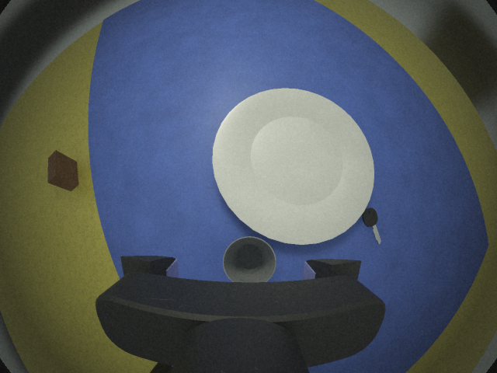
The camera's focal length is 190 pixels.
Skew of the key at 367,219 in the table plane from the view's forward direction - 20°
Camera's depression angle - 75°
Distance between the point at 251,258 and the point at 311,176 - 0.133 metres
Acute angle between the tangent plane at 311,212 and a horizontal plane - 19°
